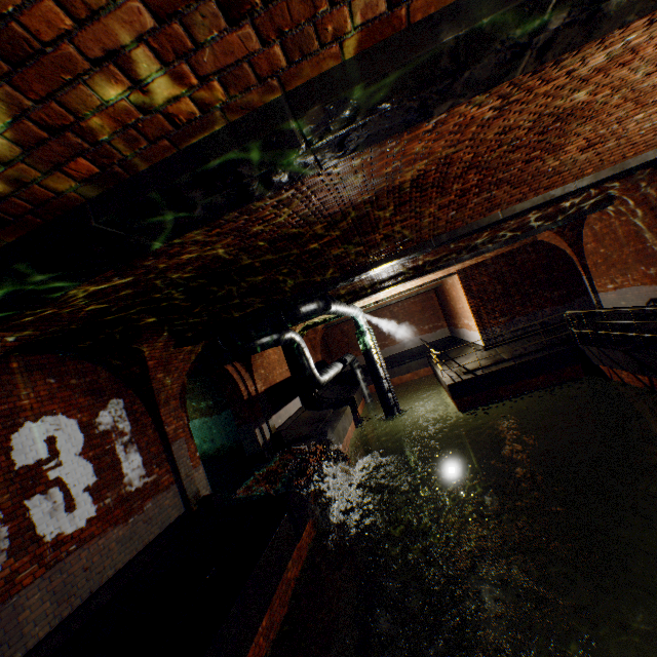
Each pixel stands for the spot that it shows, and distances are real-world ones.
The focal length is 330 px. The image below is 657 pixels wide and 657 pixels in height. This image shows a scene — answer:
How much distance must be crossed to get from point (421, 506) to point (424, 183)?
48.0ft

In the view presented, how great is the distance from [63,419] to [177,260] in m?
4.29

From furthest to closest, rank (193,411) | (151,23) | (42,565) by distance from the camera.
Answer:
(193,411), (42,565), (151,23)

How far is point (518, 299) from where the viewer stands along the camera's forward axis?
49.1 feet

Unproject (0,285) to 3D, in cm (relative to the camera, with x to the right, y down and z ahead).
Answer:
(-216, -28, 216)

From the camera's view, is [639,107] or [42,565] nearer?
[639,107]

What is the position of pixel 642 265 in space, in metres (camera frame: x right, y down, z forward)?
(10.68, -2.15, 11.19)

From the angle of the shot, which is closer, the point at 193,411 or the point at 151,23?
the point at 151,23

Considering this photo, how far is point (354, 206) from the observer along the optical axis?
428cm

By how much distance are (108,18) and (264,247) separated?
11.2 feet

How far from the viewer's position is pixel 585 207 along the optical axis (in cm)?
993

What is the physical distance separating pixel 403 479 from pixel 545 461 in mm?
6885

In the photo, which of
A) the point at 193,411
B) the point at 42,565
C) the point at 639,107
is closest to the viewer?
the point at 639,107

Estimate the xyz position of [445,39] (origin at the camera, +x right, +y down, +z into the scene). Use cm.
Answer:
(52, -128, 146)

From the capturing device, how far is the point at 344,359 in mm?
17797

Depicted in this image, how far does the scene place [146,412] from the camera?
753cm

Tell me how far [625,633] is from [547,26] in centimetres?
1187

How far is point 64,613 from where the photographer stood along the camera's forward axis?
487cm

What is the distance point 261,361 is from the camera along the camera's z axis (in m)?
13.1

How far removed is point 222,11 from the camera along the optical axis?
1247mm

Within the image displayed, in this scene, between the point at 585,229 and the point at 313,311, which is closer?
the point at 313,311

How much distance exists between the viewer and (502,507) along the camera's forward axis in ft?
40.5

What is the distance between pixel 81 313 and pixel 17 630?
4.28 m
